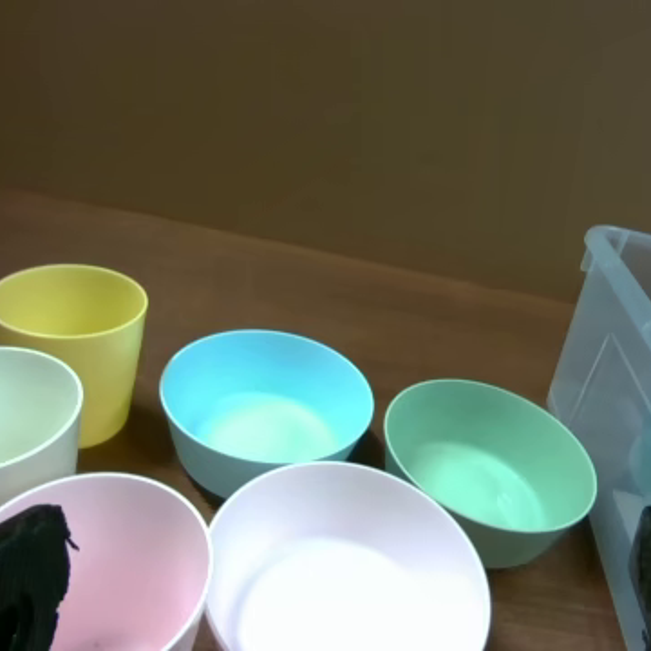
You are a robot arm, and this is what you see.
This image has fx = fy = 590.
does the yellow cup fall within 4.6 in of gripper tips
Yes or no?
no
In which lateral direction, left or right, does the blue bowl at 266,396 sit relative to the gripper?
left
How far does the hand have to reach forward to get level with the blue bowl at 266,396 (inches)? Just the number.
10.1
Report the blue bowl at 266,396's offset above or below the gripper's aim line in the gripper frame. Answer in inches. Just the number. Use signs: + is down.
5.5
